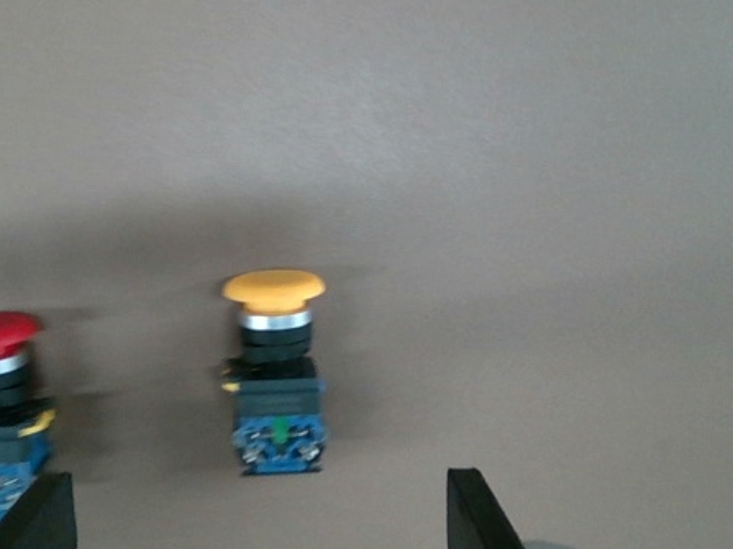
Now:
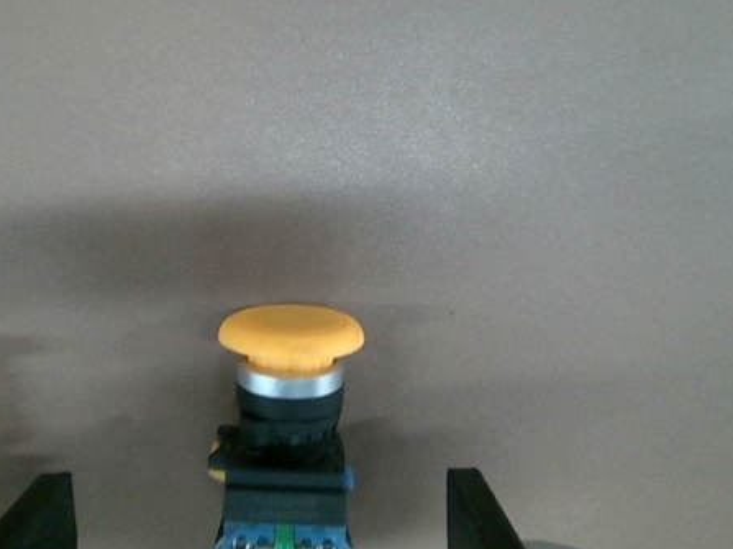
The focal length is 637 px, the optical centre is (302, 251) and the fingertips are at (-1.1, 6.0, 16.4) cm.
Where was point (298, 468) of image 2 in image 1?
[285, 377]
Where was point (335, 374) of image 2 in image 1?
[306, 312]
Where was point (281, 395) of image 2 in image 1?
[269, 328]
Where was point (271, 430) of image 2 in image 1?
[265, 352]
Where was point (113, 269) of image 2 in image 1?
[144, 255]
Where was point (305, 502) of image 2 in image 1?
[291, 399]
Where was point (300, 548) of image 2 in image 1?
[291, 432]
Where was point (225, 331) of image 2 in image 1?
[227, 289]
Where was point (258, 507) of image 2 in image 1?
[259, 405]
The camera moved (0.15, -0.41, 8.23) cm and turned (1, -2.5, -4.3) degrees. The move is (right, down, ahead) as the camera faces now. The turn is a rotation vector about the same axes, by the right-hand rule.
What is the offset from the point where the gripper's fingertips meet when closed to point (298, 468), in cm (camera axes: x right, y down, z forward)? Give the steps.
Match in image 1: (285, 377)
Lens distortion: small
Corrected for the turn = (285, 377) rotated by (-1, 2.5, 4.3) degrees = (303, 388)
Parallax in y = 388 - 468 = -80 px
Pixels from centre = 388 - 251 = 137 px
Depth = (focal length * move down - pixels from centre * move ahead) / parallax = (637 * (-0.41) - 137 * 8.23) / (-80) = (-261.17 - 1127.51) / (-80) = -1388.68 / (-80) = 17.4 cm
Right of the camera = (x - centre x) * depth / focal length = (298 - 302) * 17.4 / 637 = -0.1 cm
Down from the camera = (y - centre y) * depth / focal length = (468 - 251) * 17.4 / 637 = 5.9 cm
From the fingertips = (right, down, depth) - fingertips = (-0.1, 5.9, 17.4) - (-1.1, 6.0, 16.4) = (1.0, -0.1, 1.0) cm
Between the fingers? maybe
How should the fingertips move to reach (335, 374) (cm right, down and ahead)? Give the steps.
Match in image 1: (306, 312)
Lens distortion: small
Corrected for the turn = (306, 312) rotated by (-1, 2.5, 4.3) degrees = (329, 324)
Parallax in y = 324 - 374 = -50 px
Pixels from centre = 324 - 251 = 73 px
Depth = (focal length * move down - pixels from centre * move ahead) / parallax = (637 * (-0.41) - 73 * 8.23) / (-50) = (-261.17 - 600.79) / (-50) = -861.96 / (-50) = 17.2 cm
Right of the camera = (x - centre x) * depth / focal length = (335 - 302) * 17.2 / 637 = 0.9 cm
Down from the camera = (y - centre y) * depth / focal length = (374 - 251) * 17.2 / 637 = 3.3 cm
From the fingertips = (right, down, depth) - fingertips = (0.9, 3.3, 17.2) - (-1.1, 6.0, 16.4) = (2.0, -2.7, 0.8) cm
Between the fingers? no
